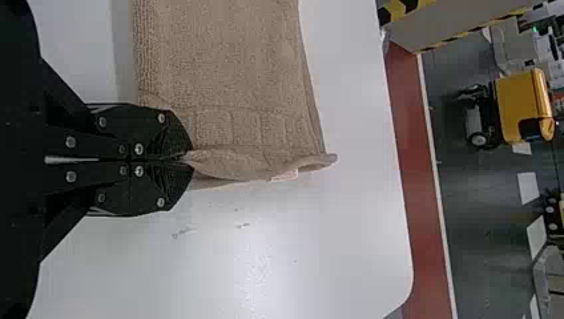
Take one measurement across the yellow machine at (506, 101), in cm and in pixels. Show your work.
Actual size ≈ 73.8 cm
Endpoints: (503, 78), (513, 143)
Size in pixels = √((513 − 503)² + (143 − 78)²) = 66 px
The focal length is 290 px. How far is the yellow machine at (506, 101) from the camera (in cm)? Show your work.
Depth = focal length × actual size / size in pixels = 290 × 73.8 / 66 = 324.3 cm
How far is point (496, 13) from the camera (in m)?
2.026
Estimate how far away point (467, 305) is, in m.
2.509
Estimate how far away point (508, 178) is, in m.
4.055
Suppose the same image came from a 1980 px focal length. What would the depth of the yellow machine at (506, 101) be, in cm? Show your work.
Depth = focal length × actual size / size in pixels = 1980 × 73.8 / 66 = 2214.0 cm
